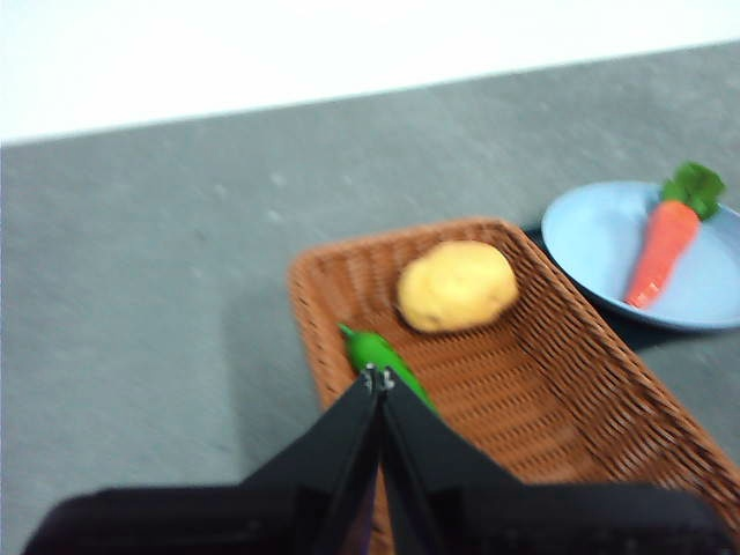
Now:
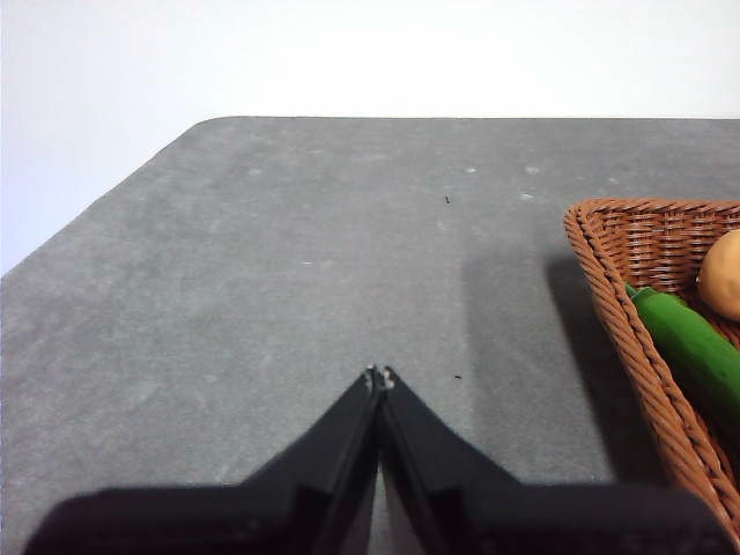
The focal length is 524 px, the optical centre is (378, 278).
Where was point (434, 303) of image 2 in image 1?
[196, 370]
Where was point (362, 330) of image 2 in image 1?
[130, 423]
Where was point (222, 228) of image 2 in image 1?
out of view
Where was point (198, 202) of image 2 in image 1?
out of view
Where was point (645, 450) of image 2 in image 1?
hidden
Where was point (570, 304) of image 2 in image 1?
hidden
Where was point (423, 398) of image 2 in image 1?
[195, 480]
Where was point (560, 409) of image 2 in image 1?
hidden
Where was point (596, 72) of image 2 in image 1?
[321, 56]
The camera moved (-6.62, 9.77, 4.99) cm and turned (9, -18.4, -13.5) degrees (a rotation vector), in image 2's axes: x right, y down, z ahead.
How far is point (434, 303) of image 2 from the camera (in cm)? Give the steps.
Same point in image 1: (196, 370)
Lens distortion: small
Corrected for the turn = (196, 370) rotated by (-9, 18.4, 13.5) degrees = (342, 424)
Parallax in y = 424 - 303 = 121 px
Pixels from centre = 424 - 278 = 146 px
Depth = (focal length * move down - pixels from centre * move ahead) / parallax = (524 * 9.77 - 146 * 4.99) / 121 = (5119.48 - 728.54) / 121 = 4390.94 / 121 = 36.3 cm
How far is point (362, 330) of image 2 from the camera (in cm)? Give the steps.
Same point in image 1: (130, 423)
Lens distortion: small
Corrected for the turn = (130, 423) rotated by (-9, 18.4, 13.5) degrees = (273, 455)
Parallax in y = 455 - 330 = 125 px
Pixels from centre = 455 - 278 = 177 px
Depth = (focal length * move down - pixels from centre * move ahead) / parallax = (524 * 9.77 - 177 * 4.99) / 125 = (5119.48 - 883.23) / 125 = 4236.25 / 125 = 33.9 cm
